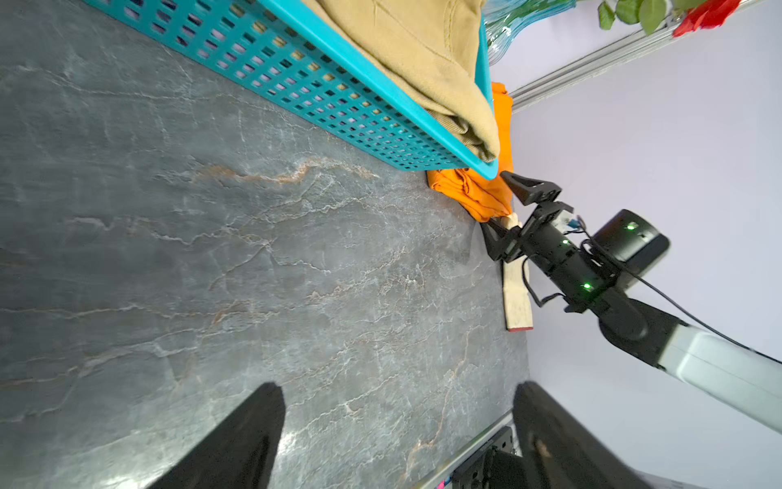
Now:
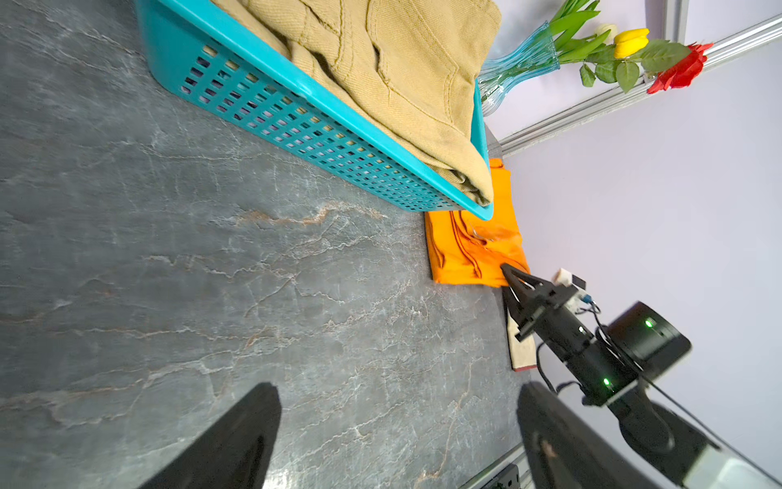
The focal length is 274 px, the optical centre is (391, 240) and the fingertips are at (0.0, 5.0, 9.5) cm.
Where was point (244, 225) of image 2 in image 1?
[203, 182]
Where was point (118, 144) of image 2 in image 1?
[14, 69]
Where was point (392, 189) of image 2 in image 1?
[383, 142]
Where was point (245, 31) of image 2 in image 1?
out of view
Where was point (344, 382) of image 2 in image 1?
[332, 357]
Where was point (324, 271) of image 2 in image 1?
[305, 237]
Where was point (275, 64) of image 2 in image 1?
out of view
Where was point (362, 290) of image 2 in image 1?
[350, 258]
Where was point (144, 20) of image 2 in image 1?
out of view
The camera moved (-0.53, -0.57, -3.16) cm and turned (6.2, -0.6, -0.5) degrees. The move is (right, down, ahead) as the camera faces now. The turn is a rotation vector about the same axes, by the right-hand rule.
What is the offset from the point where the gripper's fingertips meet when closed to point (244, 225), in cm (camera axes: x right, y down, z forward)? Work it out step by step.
Match in image 1: (203, 182)
Lens distortion: small
Without the rotation = (203, 182) rotated by (-6.2, 0.6, 0.5) degrees = (211, 211)
Parallax in x = 211 - 244 = -33 px
Pixels from centre = 211 - 391 = -180 px
Depth = (focal length * move right - pixels from centre * move ahead) / parallax = (274 * (-0.53) - (-180) * (-3.16)) / (-33) = (-145.22 - 568.8) / (-33) = -714.02 / (-33) = 21.6 cm
Right of the camera = (x - centre x) * depth / focal length = (244 - 391) * 21.6 / 274 = -11.6 cm
Down from the camera = (y - centre y) * depth / focal length = (225 - 240) * 21.6 / 274 = -1.2 cm
From the fingertips = (right, down, depth) - fingertips = (-11.6, -1.2, 21.6) - (0.0, 5.0, 9.5) = (-11.6, -6.2, 12.1) cm
Is that point where the fingertips would close? no
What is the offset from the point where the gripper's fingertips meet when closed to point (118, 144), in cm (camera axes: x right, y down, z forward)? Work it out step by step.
Match in image 1: (14, 69)
Lens distortion: small
Without the rotation = (14, 69) rotated by (-6.2, 0.6, 0.5) degrees = (45, 107)
Parallax in x = 45 - 118 = -73 px
Pixels from centre = 45 - 391 = -346 px
Depth = (focal length * move right - pixels from centre * move ahead) / parallax = (274 * (-0.53) - (-346) * (-3.16)) / (-73) = (-145.22 - 1093.36) / (-73) = -1238.58 / (-73) = 17.0 cm
Right of the camera ~ -17.1 cm
Down from the camera ~ -5.7 cm
From the fingertips = (right, down, depth) - fingertips = (-17.1, -5.7, 17.0) - (0.0, 5.0, 9.5) = (-17.1, -10.7, 7.5) cm
Is that point where the fingertips would close? no
